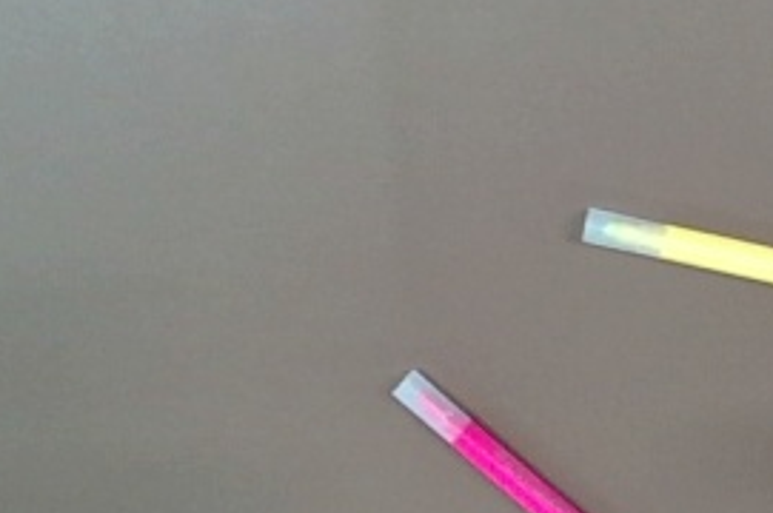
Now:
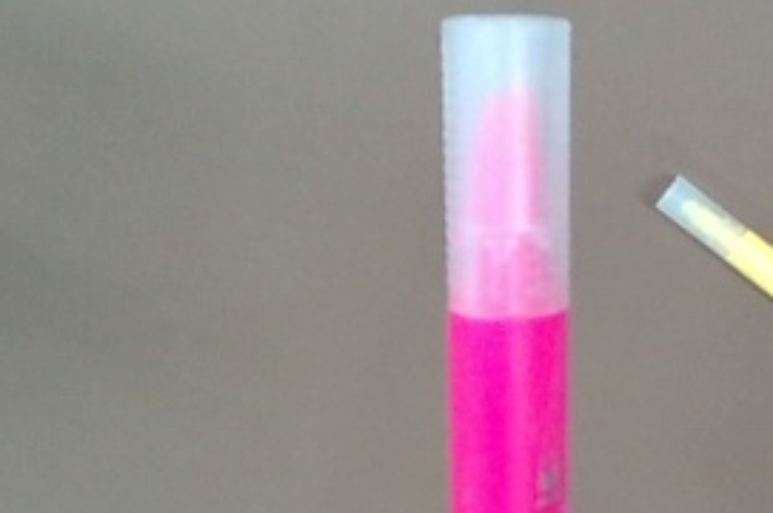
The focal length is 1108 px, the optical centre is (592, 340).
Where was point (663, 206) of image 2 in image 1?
[588, 238]
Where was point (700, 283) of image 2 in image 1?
[649, 285]
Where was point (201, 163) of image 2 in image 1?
[206, 374]
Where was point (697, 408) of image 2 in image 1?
[696, 386]
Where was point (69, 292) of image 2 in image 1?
out of view
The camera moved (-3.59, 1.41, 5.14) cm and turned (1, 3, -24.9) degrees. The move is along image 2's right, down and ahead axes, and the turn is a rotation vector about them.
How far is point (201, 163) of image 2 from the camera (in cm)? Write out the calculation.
In image 1: (206, 374)
Lens distortion: small
Corrected for the turn = (206, 374) rotated by (-1, -3, 24.9) degrees = (160, 212)
Parallax in y = 212 - 163 = 49 px
Pixels from centre = 212 - 340 = -128 px
Depth = (focal length * move down - pixels from centre * move ahead) / parallax = (1108 * 1.41 - (-128) * 5.14) / 49 = (1562.28 - (-657.92)) / 49 = 2220.2 / 49 = 45.3 cm
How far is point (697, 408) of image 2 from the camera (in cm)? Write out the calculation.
In image 1: (696, 386)
Lens distortion: small
Corrected for the turn = (696, 386) rotated by (-1, -3, 24.9) degrees = (607, 432)
Parallax in x = 607 - 697 = -90 px
Pixels from centre = 607 - 592 = 15 px
Depth = (focal length * move right - pixels from centre * move ahead) / parallax = (1108 * (-3.59) - 15 * 5.14) / (-90) = (-3977.72 - 77.1) / (-90) = -4054.82 / (-90) = 45.1 cm
